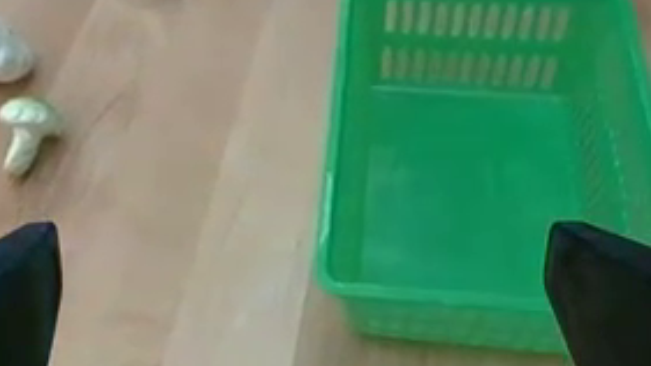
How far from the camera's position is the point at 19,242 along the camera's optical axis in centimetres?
9.5

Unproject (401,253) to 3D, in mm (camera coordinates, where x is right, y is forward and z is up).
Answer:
(29, 300, -27)

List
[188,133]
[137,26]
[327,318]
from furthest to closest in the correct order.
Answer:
1. [137,26]
2. [188,133]
3. [327,318]

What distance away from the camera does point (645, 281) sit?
0.296ft

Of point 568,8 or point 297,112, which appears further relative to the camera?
point 297,112

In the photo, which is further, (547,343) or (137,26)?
(137,26)

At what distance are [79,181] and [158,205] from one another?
0.039 m

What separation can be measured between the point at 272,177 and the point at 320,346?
0.079 metres

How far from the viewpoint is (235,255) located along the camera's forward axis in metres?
0.299

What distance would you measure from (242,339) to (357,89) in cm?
11.5

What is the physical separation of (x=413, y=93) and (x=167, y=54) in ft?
0.399

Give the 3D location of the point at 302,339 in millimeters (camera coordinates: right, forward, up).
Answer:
(-9, 279, -57)

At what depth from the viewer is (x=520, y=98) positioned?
34.8 centimetres

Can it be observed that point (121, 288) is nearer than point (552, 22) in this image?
Yes

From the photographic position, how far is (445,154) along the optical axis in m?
0.330

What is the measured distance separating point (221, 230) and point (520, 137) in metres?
0.135

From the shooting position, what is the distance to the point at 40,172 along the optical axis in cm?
32.2

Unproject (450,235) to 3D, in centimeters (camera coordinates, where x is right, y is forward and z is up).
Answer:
(4.8, 30.6, -2.0)

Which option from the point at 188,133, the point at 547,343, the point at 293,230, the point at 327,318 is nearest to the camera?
the point at 547,343

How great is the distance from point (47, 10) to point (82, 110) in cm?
7.9

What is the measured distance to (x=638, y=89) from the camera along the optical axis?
11.01 inches

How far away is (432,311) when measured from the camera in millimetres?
236

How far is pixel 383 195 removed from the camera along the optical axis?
317 mm
